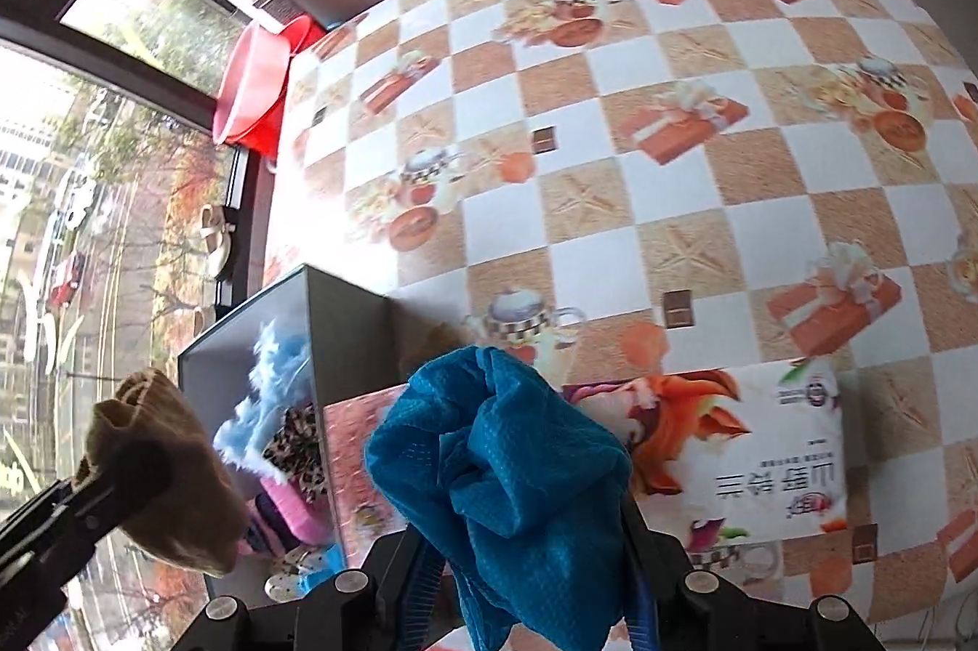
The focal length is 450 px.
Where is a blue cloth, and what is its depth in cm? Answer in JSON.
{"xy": [515, 495], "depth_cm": 8.5}
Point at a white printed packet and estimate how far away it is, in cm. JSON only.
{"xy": [755, 452], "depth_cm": 20.0}
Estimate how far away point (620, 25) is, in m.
0.312
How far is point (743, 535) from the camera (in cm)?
19.9
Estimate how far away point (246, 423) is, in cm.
31.5
